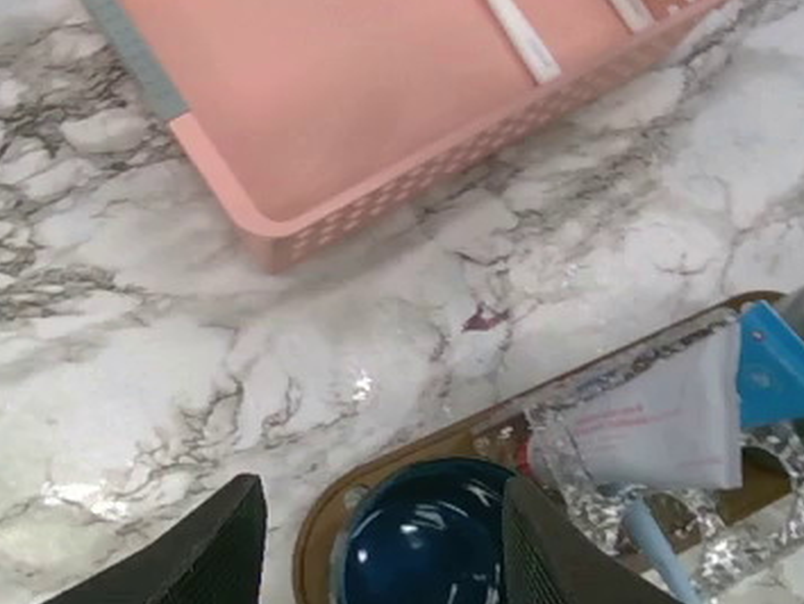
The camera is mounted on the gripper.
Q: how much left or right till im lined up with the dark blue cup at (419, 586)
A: 0.2 inches right, roughly.
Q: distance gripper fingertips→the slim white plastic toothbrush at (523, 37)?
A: Around 15.5 inches to the slim white plastic toothbrush at (523, 37).
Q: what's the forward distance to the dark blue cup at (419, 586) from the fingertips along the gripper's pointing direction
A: Estimated 3.9 inches.
